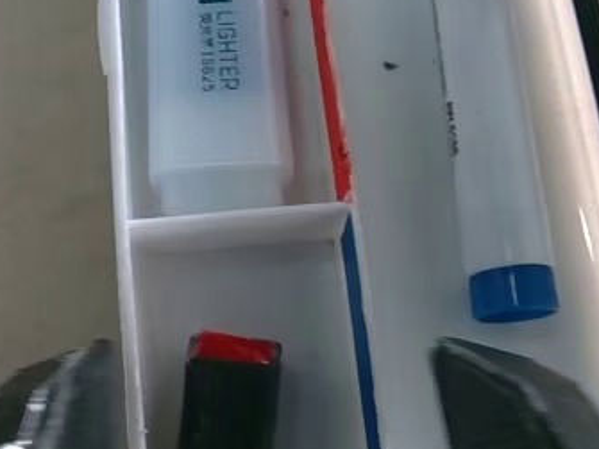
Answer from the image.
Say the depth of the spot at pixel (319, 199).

13.0 cm

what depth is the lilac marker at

Lilac marker not found

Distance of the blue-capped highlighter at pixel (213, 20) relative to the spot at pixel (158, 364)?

6.1 cm

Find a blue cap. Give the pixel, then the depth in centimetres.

(514, 294), 11.8 cm

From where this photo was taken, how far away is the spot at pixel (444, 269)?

12.7 cm

